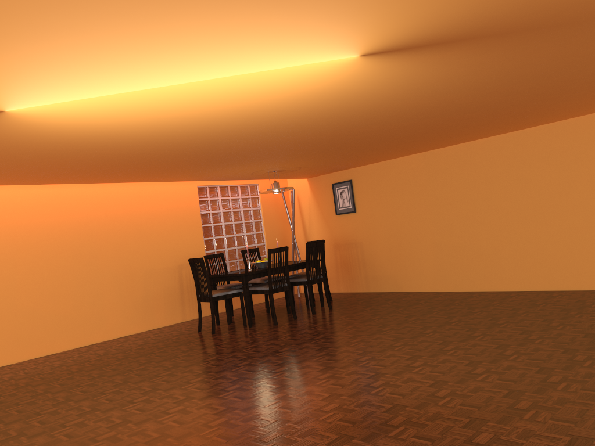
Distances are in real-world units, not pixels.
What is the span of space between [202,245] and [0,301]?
2.44m

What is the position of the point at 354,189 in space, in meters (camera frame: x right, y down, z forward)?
(0.79, -0.46, 7.08)

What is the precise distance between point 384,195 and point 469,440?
4817mm

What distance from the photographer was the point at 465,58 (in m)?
2.66

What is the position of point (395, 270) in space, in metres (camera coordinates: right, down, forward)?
(1.28, 0.62, 6.71)

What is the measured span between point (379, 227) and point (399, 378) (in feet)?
12.9

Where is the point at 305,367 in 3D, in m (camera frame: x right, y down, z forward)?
(0.05, 1.00, 3.57)

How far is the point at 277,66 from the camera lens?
241 cm

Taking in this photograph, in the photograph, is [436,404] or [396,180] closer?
[436,404]

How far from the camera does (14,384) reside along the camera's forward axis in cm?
418

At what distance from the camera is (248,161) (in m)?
5.26

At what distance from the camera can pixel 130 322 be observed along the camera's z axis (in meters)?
5.98

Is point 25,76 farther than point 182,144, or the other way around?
point 182,144

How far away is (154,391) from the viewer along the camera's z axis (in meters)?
3.43

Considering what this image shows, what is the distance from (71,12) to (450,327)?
362 centimetres

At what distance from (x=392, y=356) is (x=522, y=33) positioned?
2183 mm

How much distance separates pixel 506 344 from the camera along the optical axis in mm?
3507

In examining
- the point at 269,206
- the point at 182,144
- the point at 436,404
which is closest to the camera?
the point at 436,404

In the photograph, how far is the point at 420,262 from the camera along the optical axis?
21.1ft

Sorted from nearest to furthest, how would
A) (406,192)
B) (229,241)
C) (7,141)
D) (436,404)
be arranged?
(436,404) < (7,141) < (406,192) < (229,241)

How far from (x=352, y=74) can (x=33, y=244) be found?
413 cm

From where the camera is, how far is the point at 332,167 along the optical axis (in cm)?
668

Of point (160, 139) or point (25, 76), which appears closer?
point (25, 76)
